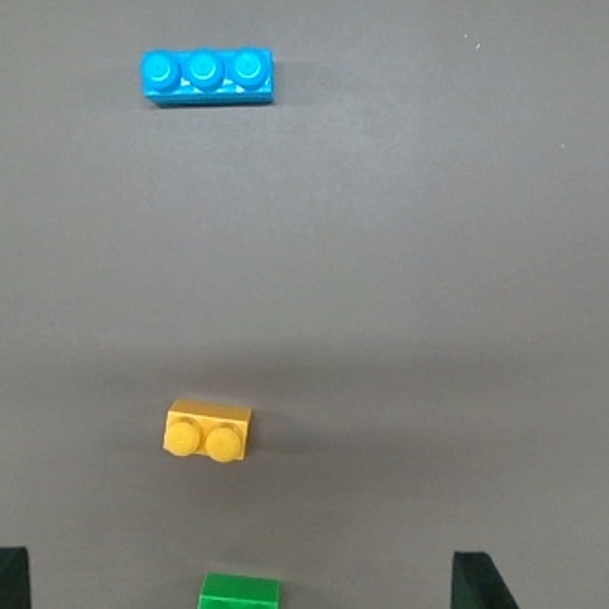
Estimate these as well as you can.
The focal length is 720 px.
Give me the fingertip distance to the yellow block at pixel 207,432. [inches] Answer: Around 15.4 in.
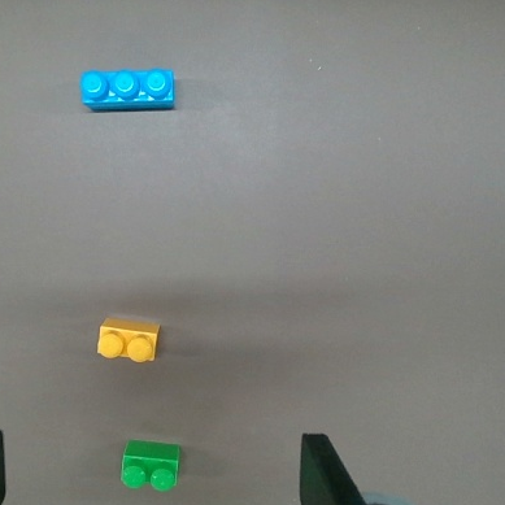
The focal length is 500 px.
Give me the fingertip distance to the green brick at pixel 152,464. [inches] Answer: Around 17.2 in.
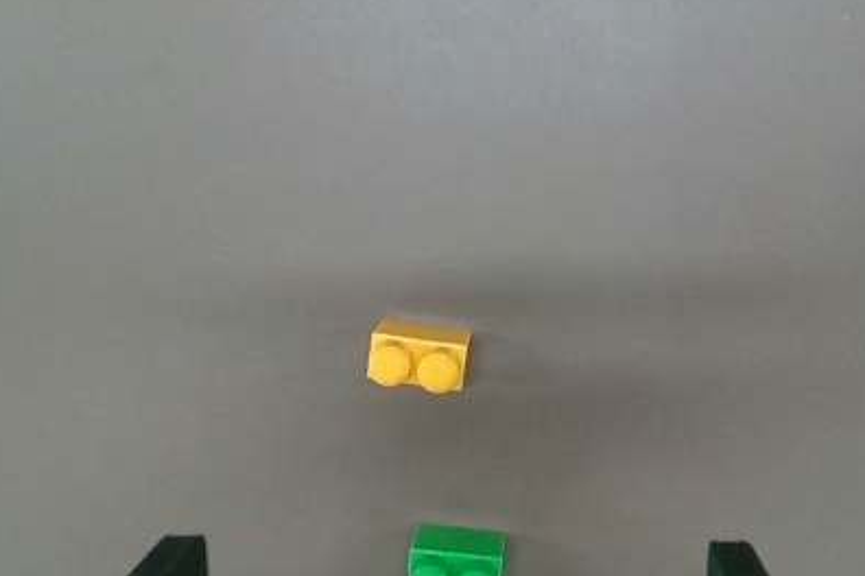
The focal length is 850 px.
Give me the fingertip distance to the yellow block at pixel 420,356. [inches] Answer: Around 15.2 in.
